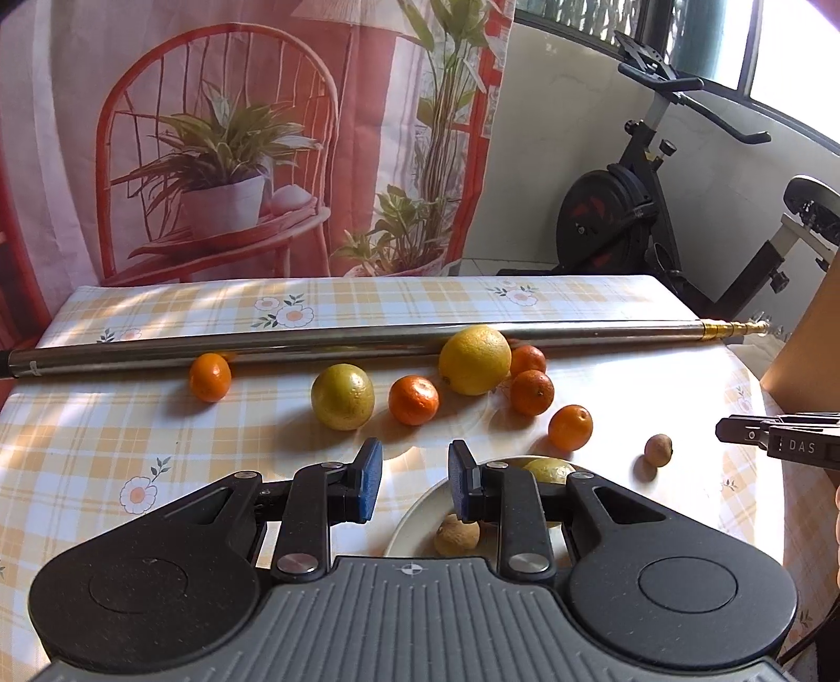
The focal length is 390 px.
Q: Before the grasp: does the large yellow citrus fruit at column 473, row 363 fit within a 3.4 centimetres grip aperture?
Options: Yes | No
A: No
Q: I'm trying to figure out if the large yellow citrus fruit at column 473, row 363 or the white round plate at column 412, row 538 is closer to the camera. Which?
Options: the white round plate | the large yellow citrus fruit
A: the white round plate
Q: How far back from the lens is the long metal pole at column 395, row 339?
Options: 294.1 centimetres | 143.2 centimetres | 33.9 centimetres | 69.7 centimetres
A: 33.9 centimetres
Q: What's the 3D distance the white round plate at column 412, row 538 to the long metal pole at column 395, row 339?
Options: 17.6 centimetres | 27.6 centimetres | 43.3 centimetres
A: 17.6 centimetres
